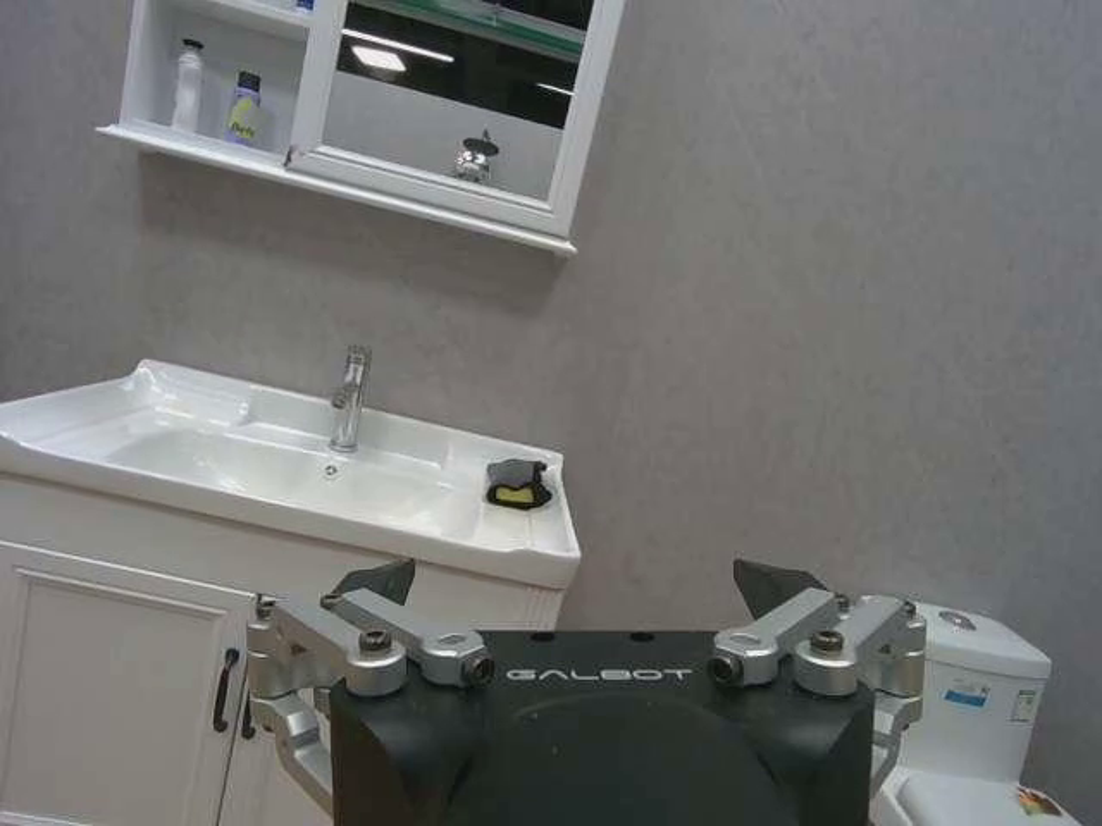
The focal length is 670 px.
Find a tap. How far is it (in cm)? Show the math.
Location: (350, 396)
Opposite edges: (340, 452), (357, 346)
Size in the image = √((357 - 340)² + (452 - 346)²) = 107 px
Actual size ≈ 19.5 cm
Distance = focal length × actual size / size in the image = 670 × 19.5 / 107 = 122.1 cm
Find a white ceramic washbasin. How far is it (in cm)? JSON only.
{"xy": [166, 434], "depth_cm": 107.2}
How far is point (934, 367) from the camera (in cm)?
131.5
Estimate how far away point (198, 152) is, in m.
1.07
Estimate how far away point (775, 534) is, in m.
1.37
